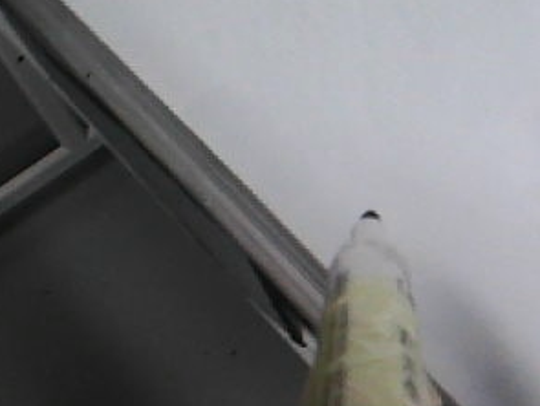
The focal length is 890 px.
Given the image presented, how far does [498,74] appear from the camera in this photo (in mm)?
251

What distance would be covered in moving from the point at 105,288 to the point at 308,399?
121.7cm

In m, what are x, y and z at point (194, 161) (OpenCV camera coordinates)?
(-0.028, -0.016, 0.350)

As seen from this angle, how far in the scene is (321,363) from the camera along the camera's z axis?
12.6cm

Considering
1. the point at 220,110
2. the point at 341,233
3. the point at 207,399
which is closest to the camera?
the point at 341,233

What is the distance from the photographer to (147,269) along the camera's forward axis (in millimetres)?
1311

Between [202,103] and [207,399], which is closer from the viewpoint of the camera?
[202,103]

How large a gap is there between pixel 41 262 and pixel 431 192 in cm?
114.7

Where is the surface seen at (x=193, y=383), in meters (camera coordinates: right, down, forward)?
(-0.103, 0.242, 1.210)

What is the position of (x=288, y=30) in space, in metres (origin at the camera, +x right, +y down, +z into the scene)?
(0.007, -0.058, 0.307)

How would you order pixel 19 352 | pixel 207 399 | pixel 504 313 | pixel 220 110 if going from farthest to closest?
1. pixel 19 352
2. pixel 207 399
3. pixel 220 110
4. pixel 504 313

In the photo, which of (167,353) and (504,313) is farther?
(167,353)

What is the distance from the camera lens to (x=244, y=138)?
1.085ft

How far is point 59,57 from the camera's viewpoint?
409 millimetres

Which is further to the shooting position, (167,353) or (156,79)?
(167,353)

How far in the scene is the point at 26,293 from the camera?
133.1cm

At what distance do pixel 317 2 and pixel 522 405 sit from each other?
0.144 metres

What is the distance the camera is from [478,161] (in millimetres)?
259

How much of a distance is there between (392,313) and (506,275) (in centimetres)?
13.6

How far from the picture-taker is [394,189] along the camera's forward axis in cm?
28.4

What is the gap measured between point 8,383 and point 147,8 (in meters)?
1.014

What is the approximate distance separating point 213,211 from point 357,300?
0.688ft

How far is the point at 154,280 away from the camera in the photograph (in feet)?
4.266
